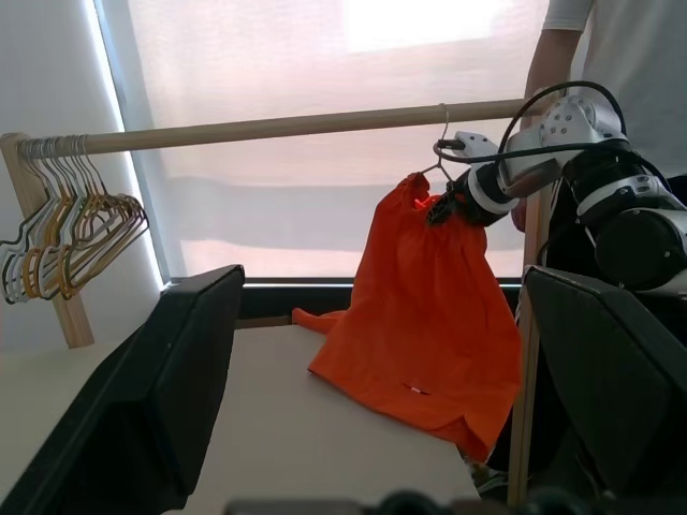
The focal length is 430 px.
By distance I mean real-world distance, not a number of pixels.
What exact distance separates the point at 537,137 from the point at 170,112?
103.1 cm

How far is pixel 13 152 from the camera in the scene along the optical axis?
0.586 m

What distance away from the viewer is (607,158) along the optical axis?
0.349m

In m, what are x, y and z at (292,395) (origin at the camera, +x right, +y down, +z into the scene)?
(-0.063, 0.171, 0.520)

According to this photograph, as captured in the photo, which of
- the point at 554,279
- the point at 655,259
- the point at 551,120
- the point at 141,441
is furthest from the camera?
the point at 551,120

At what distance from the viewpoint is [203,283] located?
0.276ft

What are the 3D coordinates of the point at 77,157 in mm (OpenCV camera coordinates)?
(-391, -148, 614)

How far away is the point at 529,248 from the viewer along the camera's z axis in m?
0.475

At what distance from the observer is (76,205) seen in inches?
24.44

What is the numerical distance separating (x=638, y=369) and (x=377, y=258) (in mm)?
526

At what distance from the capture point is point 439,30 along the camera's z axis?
106.0 cm

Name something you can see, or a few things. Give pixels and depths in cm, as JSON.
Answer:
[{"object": "orange shorts", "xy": [429, 311], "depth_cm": 56.8}, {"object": "white shirt", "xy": [623, 43], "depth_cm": 61.1}, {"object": "wooden rail", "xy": [267, 127], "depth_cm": 59.6}]

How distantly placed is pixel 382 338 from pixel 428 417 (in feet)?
0.457

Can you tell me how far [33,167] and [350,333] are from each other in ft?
1.682

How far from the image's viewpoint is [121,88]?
1.123 meters

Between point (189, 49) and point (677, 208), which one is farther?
point (189, 49)

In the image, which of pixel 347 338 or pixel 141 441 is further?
pixel 347 338

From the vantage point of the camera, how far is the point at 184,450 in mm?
69
